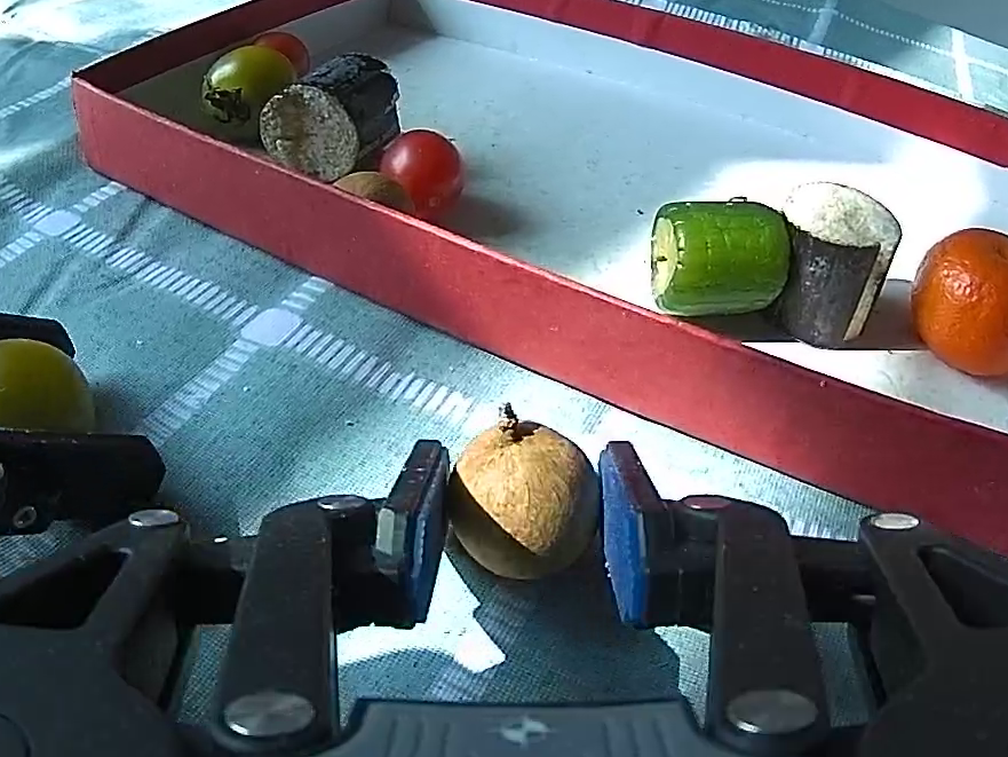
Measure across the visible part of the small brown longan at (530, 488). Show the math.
Physical size ≈ 2.5 cm
Endpoints: (485, 569), (562, 434)
Size in pixels = √((562 − 485)² + (569 − 434)²) = 155 px
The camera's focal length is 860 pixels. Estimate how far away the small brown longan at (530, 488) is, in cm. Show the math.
Distance = focal length × physical size / size in pixels = 860 × 2.5 / 155 = 13.9 cm
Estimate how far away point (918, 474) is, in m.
0.164
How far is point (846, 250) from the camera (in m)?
0.209
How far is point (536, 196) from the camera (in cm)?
27.5
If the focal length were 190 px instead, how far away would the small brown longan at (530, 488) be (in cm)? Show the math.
Distance = focal length × physical size / size in pixels = 190 × 2.5 / 155 = 3.1 cm
